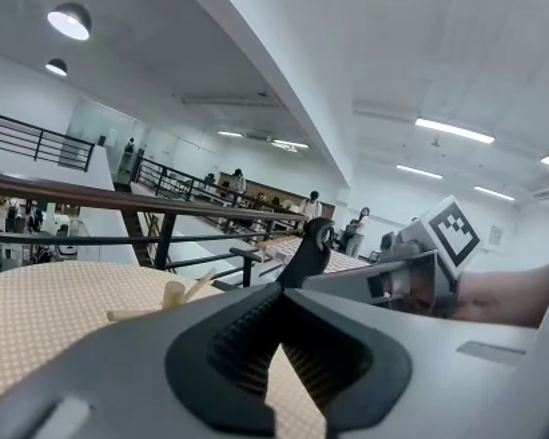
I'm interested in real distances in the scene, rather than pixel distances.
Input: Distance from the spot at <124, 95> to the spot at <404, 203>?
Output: Approximately 9.0 m.
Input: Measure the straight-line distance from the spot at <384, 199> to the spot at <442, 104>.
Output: Approximately 3.5 m.
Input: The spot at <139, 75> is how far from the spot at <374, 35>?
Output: Approximately 6.1 m.
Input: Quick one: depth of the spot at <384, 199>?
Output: Approximately 5.8 m.
